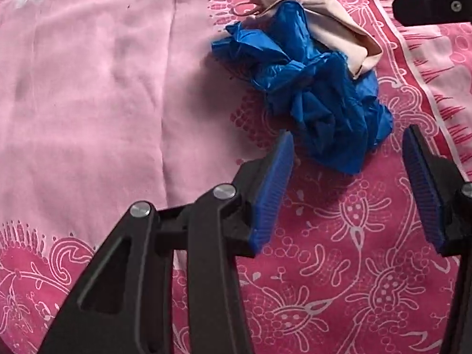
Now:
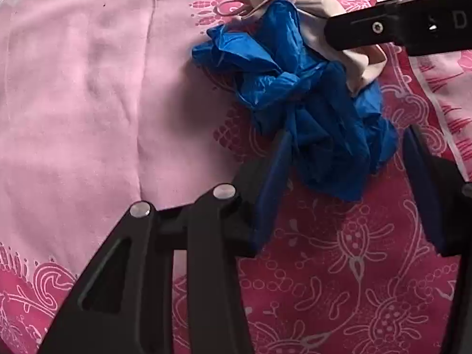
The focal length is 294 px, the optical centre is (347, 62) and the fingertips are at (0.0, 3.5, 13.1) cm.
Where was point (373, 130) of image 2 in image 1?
[370, 111]
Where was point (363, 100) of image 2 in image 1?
[361, 85]
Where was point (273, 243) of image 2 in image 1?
[282, 212]
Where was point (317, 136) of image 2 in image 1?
[320, 113]
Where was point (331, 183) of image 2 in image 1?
[333, 156]
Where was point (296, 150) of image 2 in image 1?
[302, 127]
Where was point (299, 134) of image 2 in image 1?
[304, 112]
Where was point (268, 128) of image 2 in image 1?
[278, 109]
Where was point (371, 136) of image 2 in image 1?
[369, 116]
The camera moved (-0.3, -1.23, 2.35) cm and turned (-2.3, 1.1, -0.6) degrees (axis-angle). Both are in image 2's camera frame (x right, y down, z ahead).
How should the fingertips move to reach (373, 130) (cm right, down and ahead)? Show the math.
In image 1: (370, 111)
Lens distortion: small
With the camera's turn undone = (370, 111) rotated by (2.3, -1.1, 0.6) degrees = (364, 99)
Shift in y = 99 − 130 = -31 px
Pixels from centre = 99 − 62 = 37 px
Depth = (focal length × move down − pixels from centre × move ahead) / shift = (294 × (-1.23) − 37 × 2.35) / (-31) = (-361.62 − 86.95) / (-31) = -448.57 / (-31) = 14.5 cm
Right of the camera = (x − centre x) × depth / focal length = (373 − 347) × 14.5 / 294 = 1.3 cm
Down from the camera = (y − centre y) × depth / focal length = (130 − 62) × 14.5 / 294 = 3.4 cm
Offset = (right, down, depth) − fingertips = (1.3, 3.4, 14.5) − (0.0, 3.5, 13.1) = (1.3, -0.1, 1.4) cm
If I closed now, would that point be between the fingertips? maybe
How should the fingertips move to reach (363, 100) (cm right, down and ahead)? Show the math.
In image 1: (361, 85)
Lens distortion: small
With the camera's turn undone = (361, 85) rotated by (2.3, -1.1, 0.6) degrees = (355, 73)
Shift in y = 73 − 100 = -27 px
Pixels from centre = 73 − 62 = 11 px
Depth = (focal length × move down − pixels from centre × move ahead) / shift = (294 × (-1.23) − 11 × 2.35) / (-27) = (-361.62 − 25.85) / (-27) = -387.47 / (-27) = 14.4 cm
Right of the camera = (x − centre x) × depth / focal length = (363 − 347) × 14.4 / 294 = 0.8 cm
Down from the camera = (y − centre y) × depth / focal length = (100 − 62) × 14.4 / 294 = 1.9 cm
Offset = (right, down, depth) − fingertips = (0.8, 1.9, 14.4) − (0.0, 3.5, 13.1) = (0.8, -1.6, 1.3) cm
If I closed now, would that point be between the fingertips? no
